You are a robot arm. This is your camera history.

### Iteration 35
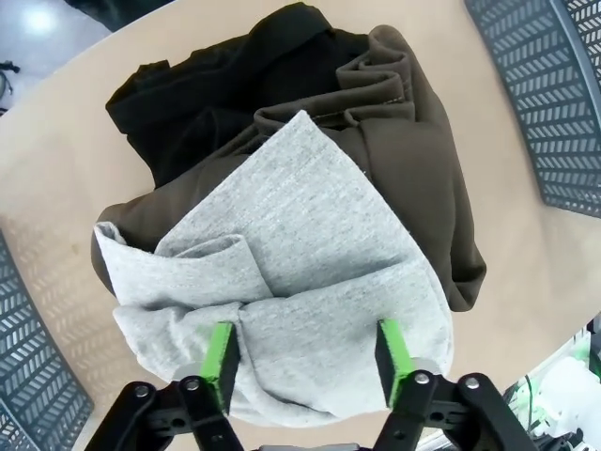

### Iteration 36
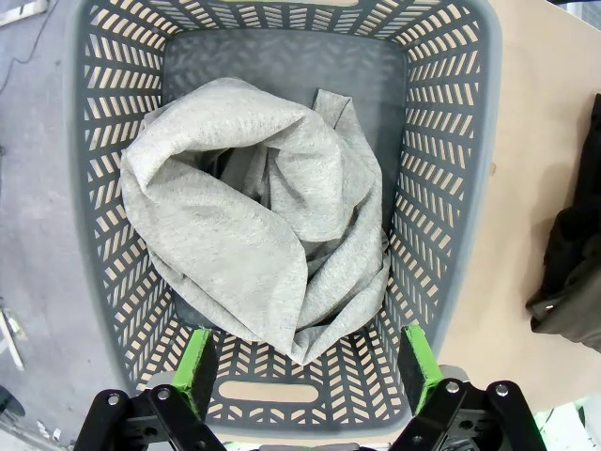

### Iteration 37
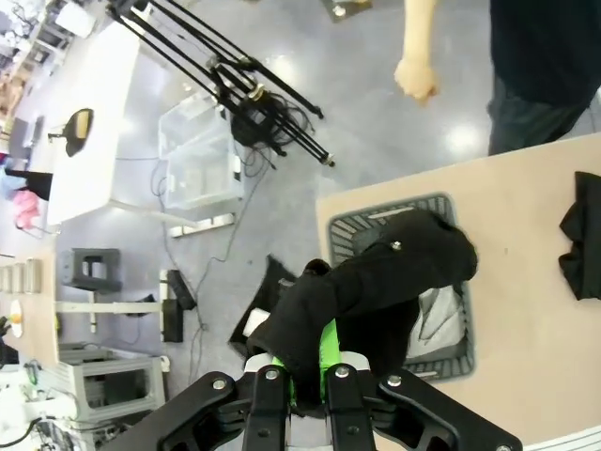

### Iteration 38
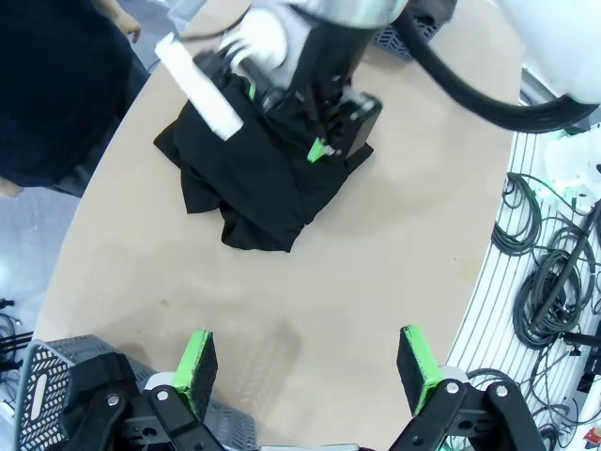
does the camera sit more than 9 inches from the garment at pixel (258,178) yes
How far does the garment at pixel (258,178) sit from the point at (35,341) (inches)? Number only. 13.4
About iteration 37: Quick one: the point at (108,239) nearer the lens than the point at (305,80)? no
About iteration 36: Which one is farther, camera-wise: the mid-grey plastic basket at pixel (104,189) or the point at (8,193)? point at (8,193)
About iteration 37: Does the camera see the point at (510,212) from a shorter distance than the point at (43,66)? yes
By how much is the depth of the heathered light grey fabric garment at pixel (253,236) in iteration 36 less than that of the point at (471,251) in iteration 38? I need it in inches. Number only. 10.5
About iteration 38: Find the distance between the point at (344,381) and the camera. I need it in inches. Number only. 17.3
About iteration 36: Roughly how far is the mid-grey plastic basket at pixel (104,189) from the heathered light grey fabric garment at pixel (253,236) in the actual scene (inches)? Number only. 3.9
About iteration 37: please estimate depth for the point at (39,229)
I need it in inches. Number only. 123.7
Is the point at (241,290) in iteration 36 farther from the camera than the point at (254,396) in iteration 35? yes
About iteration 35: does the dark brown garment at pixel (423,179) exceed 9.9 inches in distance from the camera no
